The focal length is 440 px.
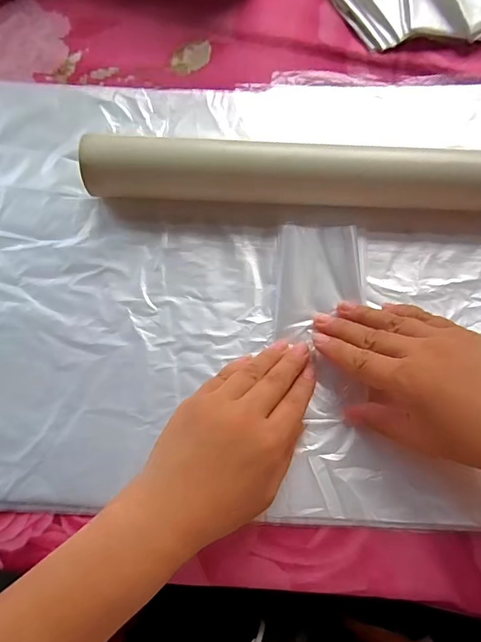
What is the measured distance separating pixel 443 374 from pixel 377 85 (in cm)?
23.8

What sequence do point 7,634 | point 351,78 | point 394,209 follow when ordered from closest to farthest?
point 7,634 < point 394,209 < point 351,78

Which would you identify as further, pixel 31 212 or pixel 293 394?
pixel 31 212

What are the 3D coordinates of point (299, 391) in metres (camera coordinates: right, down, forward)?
(0.038, 0.046, 0.271)

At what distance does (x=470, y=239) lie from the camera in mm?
312

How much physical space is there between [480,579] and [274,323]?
8.45 inches

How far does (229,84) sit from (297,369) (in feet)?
0.74

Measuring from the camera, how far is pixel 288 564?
27.1cm

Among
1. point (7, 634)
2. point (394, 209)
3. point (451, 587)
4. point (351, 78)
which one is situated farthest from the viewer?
point (351, 78)

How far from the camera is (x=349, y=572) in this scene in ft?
0.87

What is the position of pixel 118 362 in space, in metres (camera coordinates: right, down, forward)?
(-0.084, 0.030, 0.306)

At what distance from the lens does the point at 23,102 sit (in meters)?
0.36

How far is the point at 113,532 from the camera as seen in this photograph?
0.707ft

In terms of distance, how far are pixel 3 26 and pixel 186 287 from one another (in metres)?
0.26

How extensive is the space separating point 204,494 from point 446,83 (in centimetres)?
34.5

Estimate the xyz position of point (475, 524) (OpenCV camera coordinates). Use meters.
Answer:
(0.151, 0.130, 0.258)

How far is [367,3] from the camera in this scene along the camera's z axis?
358 mm

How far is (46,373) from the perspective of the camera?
0.999 feet

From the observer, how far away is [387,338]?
26.5 centimetres

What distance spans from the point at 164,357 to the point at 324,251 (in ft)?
0.44

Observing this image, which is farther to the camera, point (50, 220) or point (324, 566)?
point (50, 220)

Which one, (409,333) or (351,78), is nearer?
(409,333)

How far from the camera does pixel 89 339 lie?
1.015 ft
